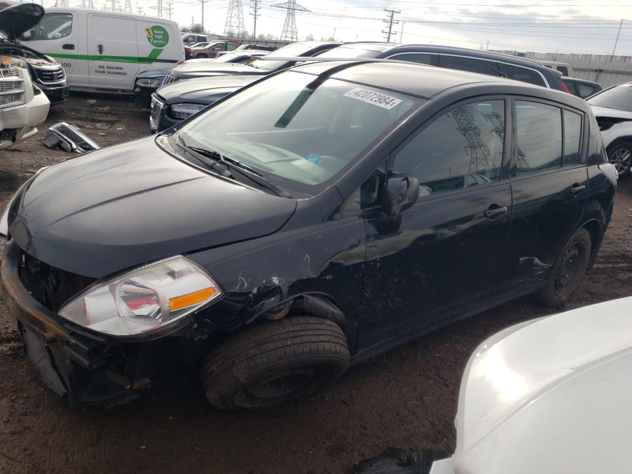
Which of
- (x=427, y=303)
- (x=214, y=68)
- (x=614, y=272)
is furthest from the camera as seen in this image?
(x=214, y=68)

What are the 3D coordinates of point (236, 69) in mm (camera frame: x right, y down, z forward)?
(-1273, -2684, 8310)

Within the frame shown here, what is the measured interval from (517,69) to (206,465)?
23.6 ft

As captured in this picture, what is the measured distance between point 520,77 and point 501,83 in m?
5.01

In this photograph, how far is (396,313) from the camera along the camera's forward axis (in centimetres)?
272

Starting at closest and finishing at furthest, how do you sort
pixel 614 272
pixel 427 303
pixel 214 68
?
pixel 427 303, pixel 614 272, pixel 214 68

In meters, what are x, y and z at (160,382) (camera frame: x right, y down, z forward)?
(-0.67, 0.63, 2.23)

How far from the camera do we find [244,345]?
2.17 meters

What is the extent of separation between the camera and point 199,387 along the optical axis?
2.61 m

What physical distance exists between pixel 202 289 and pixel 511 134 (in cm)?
214

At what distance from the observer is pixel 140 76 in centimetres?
977

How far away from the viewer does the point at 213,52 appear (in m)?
22.4

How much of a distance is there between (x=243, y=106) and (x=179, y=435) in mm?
2031

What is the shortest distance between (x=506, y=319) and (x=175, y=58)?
1087 cm

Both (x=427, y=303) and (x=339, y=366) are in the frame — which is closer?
(x=339, y=366)

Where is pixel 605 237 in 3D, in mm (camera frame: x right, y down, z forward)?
(3529, 3, 6355)

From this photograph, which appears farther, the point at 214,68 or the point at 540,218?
the point at 214,68

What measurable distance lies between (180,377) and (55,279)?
688 mm

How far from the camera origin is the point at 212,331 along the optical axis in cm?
207

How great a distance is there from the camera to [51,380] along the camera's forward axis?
222 cm

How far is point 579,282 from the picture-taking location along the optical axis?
4.30 meters

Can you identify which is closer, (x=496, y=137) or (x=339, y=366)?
(x=339, y=366)

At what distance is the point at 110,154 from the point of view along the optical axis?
299cm
